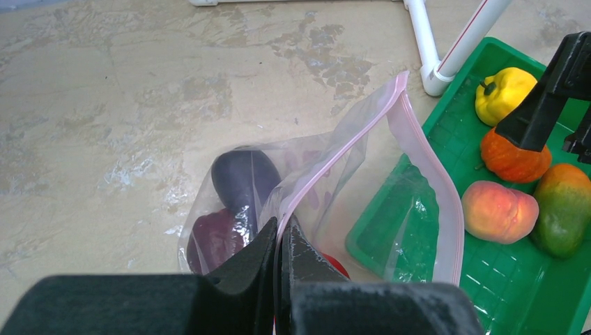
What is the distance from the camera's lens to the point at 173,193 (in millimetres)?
403

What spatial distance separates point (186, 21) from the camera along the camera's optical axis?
496 mm

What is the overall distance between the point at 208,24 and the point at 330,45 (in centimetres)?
20.6

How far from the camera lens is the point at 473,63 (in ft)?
1.326

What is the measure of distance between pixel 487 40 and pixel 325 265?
47.0cm

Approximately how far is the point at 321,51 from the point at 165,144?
281 millimetres

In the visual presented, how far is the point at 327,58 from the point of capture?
478mm

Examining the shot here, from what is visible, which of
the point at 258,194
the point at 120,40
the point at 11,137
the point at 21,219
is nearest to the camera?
the point at 258,194

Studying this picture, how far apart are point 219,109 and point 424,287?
0.445 metres

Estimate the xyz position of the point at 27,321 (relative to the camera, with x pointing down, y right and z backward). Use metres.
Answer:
(0.015, -0.027, -0.029)

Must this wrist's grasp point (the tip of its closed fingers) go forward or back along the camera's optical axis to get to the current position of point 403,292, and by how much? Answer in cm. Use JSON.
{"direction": "back", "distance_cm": 11.6}

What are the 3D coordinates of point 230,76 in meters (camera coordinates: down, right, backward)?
(-0.145, -0.108, -0.464)

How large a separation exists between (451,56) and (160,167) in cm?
41.7

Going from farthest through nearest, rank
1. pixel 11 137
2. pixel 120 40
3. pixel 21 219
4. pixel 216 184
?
1. pixel 120 40
2. pixel 11 137
3. pixel 21 219
4. pixel 216 184

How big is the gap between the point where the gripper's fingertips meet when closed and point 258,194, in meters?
0.176

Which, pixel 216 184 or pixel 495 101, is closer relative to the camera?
pixel 216 184

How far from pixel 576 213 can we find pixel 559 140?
0.142 metres

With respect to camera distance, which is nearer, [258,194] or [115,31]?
[258,194]

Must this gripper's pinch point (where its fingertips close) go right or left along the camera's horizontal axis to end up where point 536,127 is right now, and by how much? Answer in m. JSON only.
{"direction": "right", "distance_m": 0.220}

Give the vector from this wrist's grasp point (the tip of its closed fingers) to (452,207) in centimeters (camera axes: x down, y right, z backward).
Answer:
(-0.4, 8.9, -1.0)

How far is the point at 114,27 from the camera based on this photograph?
1.607 feet

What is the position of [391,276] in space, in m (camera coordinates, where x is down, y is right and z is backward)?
(0.130, 0.111, -0.363)

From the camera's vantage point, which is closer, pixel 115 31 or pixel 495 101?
pixel 495 101

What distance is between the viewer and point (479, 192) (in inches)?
13.64

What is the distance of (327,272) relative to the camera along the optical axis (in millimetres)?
80

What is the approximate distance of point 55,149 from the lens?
0.419m

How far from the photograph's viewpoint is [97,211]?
1.289ft
